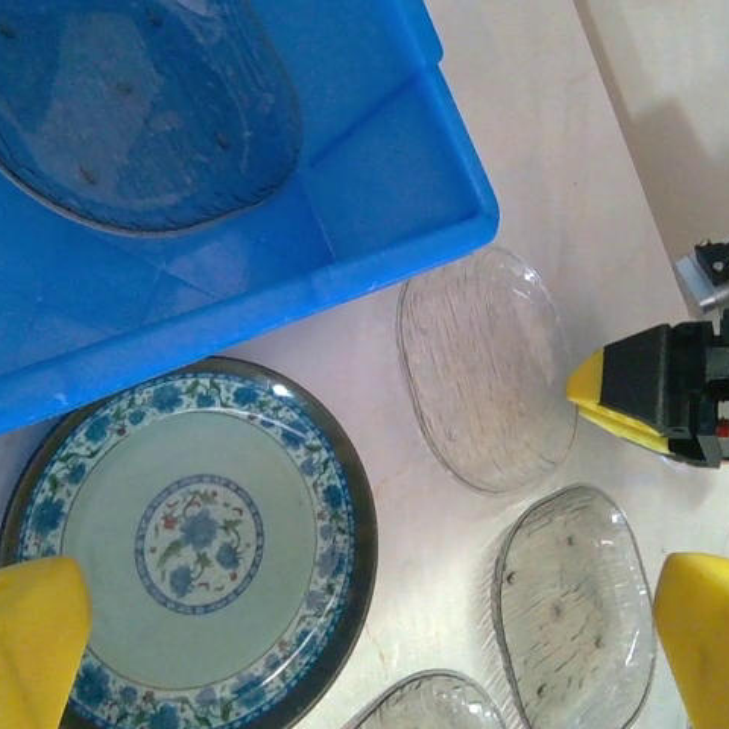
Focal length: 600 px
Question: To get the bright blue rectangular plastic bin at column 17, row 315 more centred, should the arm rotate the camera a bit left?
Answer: Yes.

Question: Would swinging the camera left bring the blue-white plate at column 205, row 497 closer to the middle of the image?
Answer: Yes.

